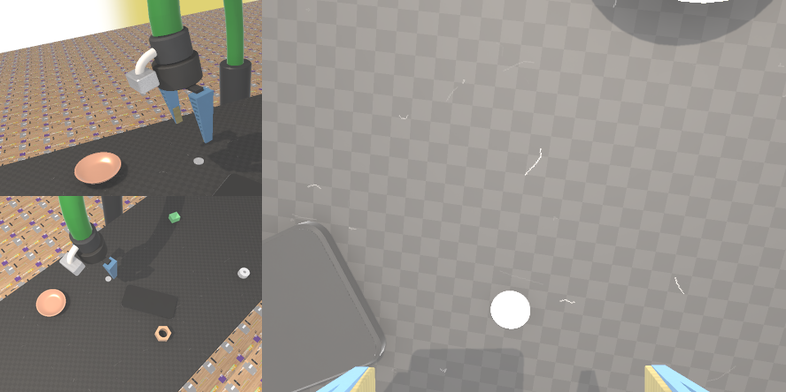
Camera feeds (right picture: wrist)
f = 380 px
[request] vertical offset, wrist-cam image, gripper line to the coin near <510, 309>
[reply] up: 3 millimeters
